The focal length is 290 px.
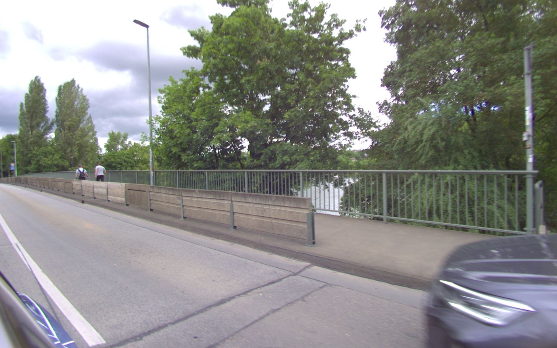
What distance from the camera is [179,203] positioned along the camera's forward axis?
7970 mm

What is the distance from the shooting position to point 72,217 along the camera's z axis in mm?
8865

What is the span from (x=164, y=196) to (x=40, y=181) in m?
22.9

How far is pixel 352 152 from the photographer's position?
42.2 ft

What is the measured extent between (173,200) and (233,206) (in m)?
2.61

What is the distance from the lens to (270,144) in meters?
11.1

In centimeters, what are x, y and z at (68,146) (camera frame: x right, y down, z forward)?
(-5581, -705, 7830)

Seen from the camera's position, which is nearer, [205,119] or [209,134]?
[205,119]

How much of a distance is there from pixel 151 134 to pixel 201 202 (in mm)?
9256

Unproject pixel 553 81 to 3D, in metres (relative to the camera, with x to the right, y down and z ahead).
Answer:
(7.01, -2.25, 7.26)

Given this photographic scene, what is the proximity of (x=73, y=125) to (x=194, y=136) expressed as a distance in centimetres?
8376

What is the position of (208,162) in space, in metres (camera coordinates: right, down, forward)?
(-2.90, -0.47, 12.84)

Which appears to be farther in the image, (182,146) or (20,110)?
(20,110)

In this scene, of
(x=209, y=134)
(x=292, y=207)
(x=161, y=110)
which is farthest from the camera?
(x=161, y=110)

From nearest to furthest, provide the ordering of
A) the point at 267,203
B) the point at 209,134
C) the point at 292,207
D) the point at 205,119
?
the point at 292,207 → the point at 267,203 → the point at 205,119 → the point at 209,134

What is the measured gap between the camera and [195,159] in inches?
507

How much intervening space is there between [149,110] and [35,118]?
86.6 m

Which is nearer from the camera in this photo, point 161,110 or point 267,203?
point 267,203

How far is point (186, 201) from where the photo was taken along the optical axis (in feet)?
25.1

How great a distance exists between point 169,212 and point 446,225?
748cm

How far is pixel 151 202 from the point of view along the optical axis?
9.17 meters

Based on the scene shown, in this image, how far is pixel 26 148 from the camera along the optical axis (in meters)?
77.1

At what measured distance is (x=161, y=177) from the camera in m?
14.5
